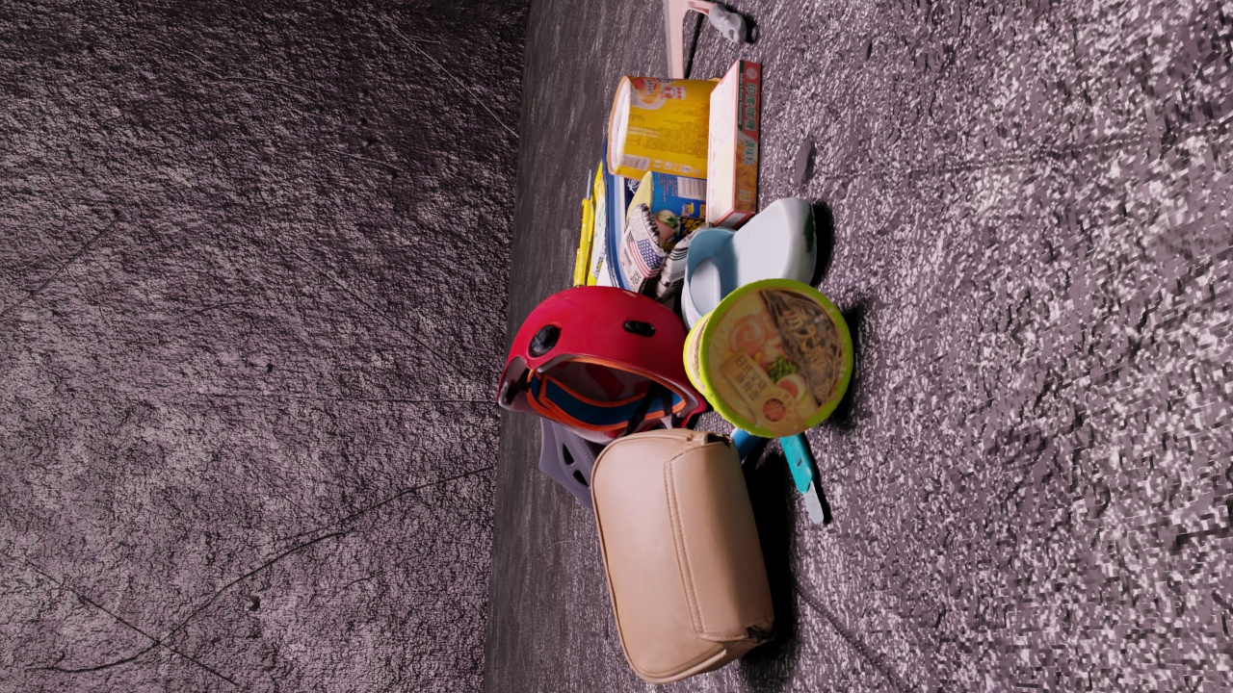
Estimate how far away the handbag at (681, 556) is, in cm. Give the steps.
Opposite edges: (654, 431), (707, 671)
Real size ≈ 20.7 cm
Size in the image = √((707 - 654)² + (671 - 431)²) = 246 px
Focal length ≈ 880 px
Depth = focal length × real size / size in the image = 880 × 20.7 / 246 = 74.0 cm
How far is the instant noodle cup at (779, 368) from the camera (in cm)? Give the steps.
Opposite edges: (683, 358), (854, 358)
Real size ≈ 13.0 cm
Size in the image = 854 - 683 = 171 px
Depth = focal length × real size / size in the image = 880 × 13.0 / 171 = 66.9 cm
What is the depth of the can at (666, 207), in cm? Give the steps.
Opposite edges: (666, 173), (667, 251)
Real size ≈ 8.5 cm
Size in the image = √((667 - 666)² + (251 - 173)²) = 78 px
Depth = focal length × real size / size in the image = 880 × 8.5 / 78 = 95.9 cm
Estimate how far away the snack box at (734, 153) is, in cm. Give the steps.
Opposite edges: (738, 60), (732, 227)
Real size ≈ 16.7 cm
Size in the image = √((738 - 732)² + (227 - 60)²) = 167 px
Depth = focal length × real size / size in the image = 880 × 16.7 / 167 = 88.0 cm
